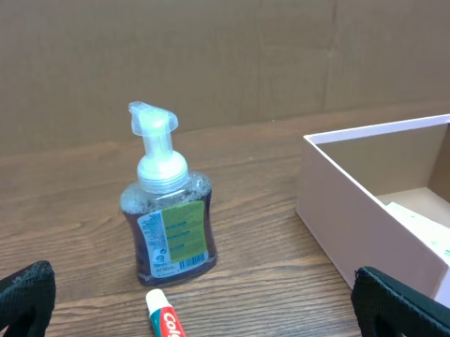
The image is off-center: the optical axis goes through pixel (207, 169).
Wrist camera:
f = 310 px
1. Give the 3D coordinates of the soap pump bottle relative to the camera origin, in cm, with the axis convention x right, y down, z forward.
(-3.5, 2.6, 25.2)
